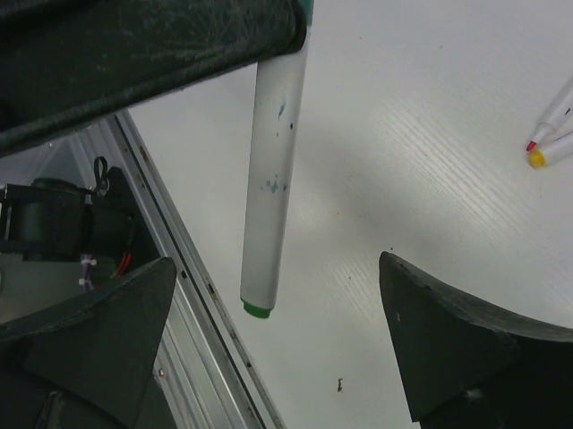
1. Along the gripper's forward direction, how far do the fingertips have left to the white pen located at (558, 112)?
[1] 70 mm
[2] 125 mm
2
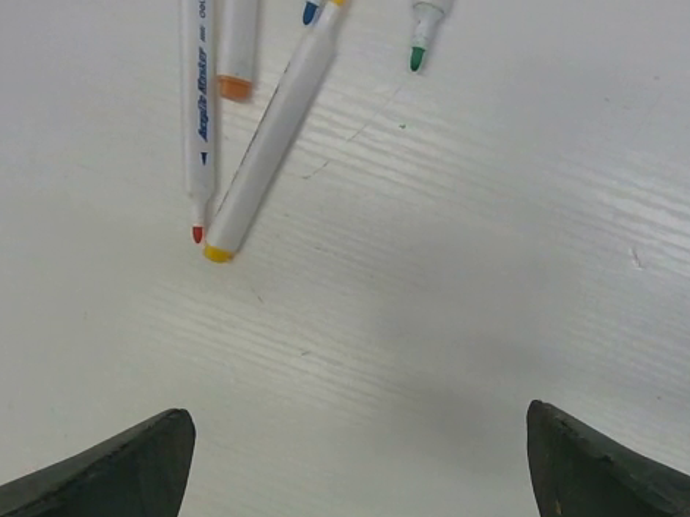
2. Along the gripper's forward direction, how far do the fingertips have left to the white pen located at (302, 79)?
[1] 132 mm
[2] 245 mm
1
